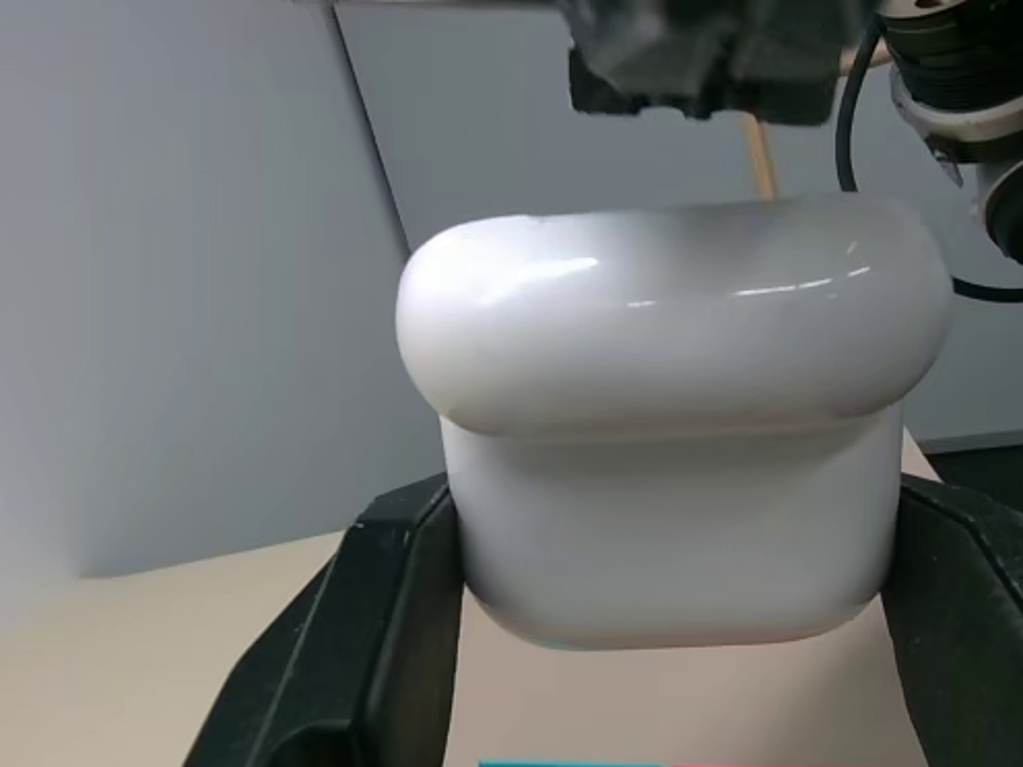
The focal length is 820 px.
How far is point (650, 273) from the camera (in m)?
0.071
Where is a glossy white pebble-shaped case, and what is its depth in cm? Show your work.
Pixel: (675, 446)
Edges: (445, 443), (900, 412)
Size in the image = sqrt((900 - 445)^2 + (443 - 412)^2) = 456 px
True size ≈ 4.6 cm
Distance = focal length * true size / size in the image = 820 * 4.6 / 456 = 8.3 cm
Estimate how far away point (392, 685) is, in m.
0.064
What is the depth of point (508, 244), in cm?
7.3
